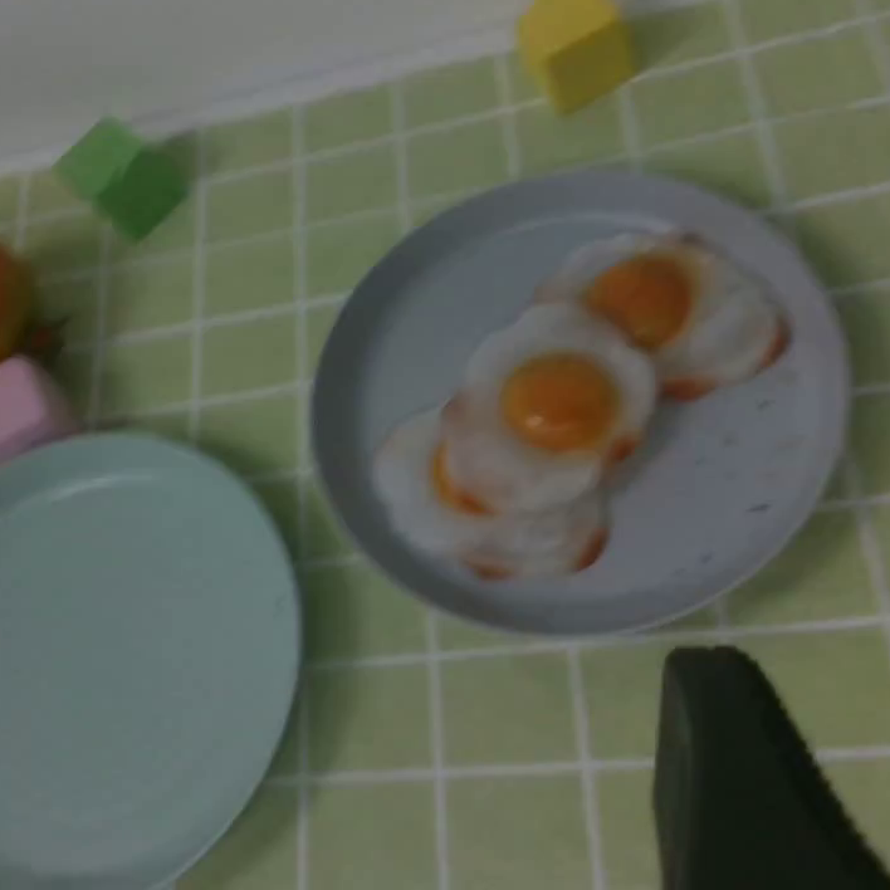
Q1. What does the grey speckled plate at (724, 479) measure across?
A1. 18.8 cm.

